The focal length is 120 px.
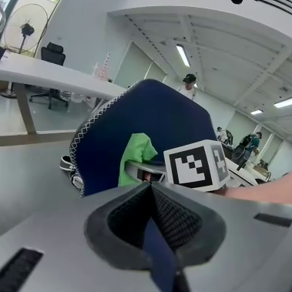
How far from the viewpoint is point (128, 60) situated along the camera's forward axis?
3208 mm

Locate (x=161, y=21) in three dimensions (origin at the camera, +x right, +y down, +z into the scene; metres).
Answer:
(0.375, -2.941, 1.798)

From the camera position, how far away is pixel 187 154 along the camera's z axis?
0.524ft

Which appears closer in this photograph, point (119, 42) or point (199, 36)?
point (199, 36)

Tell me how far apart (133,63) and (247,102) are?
15.944 feet

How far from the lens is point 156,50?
367.2cm

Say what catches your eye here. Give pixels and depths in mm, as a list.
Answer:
- cloth [135,156]: 261 mm

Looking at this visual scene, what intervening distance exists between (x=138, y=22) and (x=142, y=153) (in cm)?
393.2

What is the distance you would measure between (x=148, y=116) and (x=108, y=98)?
0.114 metres

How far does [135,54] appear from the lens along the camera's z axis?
326.3 centimetres

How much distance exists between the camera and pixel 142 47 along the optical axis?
3.181 meters

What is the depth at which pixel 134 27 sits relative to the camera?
242.9 centimetres

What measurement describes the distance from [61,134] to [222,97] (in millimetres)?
5841

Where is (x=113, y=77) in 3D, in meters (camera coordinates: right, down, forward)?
(-1.061, -2.180, 3.246)

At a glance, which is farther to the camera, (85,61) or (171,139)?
(85,61)

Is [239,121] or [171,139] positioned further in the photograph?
[239,121]

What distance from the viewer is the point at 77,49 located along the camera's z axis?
194.8 cm

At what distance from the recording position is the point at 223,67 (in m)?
2.635
